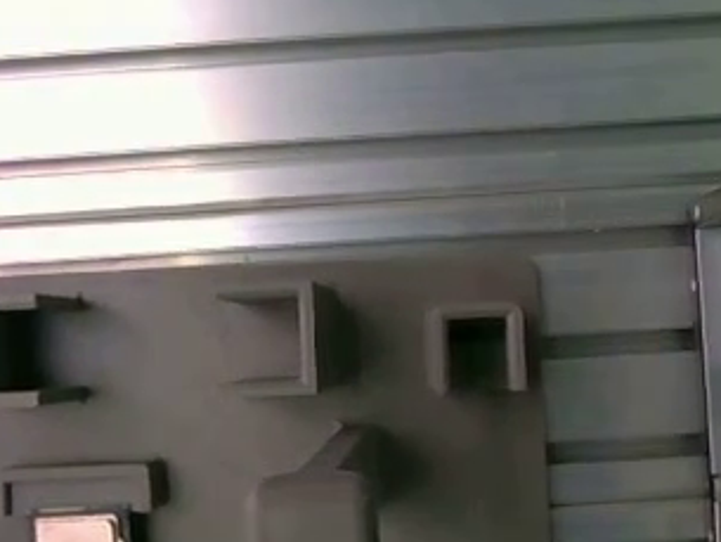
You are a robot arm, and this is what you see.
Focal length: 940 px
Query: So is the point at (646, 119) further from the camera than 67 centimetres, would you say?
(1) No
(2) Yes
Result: 1
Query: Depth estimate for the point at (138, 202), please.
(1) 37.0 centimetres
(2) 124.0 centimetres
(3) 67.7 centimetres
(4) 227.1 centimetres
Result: 1
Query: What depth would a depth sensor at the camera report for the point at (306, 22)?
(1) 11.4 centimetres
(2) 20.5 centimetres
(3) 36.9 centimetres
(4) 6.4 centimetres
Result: 3
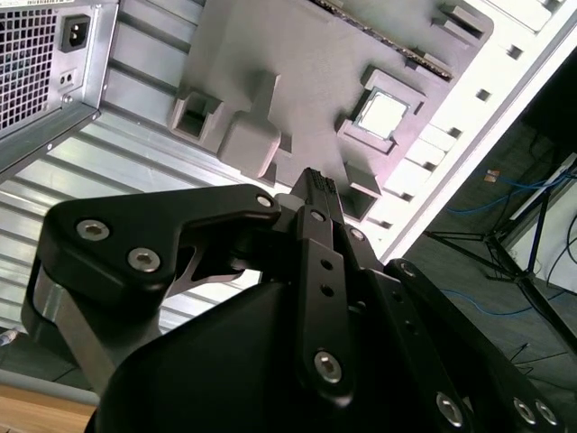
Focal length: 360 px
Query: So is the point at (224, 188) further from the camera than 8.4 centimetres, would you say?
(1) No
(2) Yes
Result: 2
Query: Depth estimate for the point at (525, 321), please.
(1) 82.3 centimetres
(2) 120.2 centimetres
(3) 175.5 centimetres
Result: 3
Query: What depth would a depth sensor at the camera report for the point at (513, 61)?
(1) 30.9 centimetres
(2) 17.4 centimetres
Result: 1
